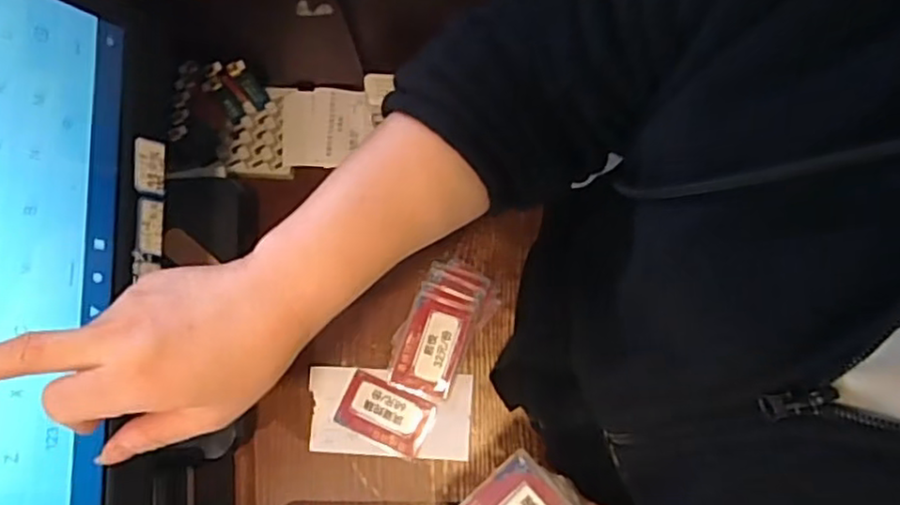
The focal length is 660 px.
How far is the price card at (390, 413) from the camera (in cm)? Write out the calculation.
Edge pixels: (344, 393), (427, 433)
Real size ≈ 8.7 cm
Apparent size = sqrt((427 - 344)^2 + (433 - 393)^2) = 92 px
Distance = focal length * real size / apparent size = 660 * 8.7 / 92 = 62.4 cm
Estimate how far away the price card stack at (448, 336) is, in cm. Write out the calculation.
Edge pixels: (474, 268), (408, 389)
Real size ≈ 13.1 cm
Apparent size = sqrt((474 - 408)^2 + (389 - 268)^2) = 138 px
Distance = focal length * real size / apparent size = 660 * 13.1 / 138 = 62.7 cm
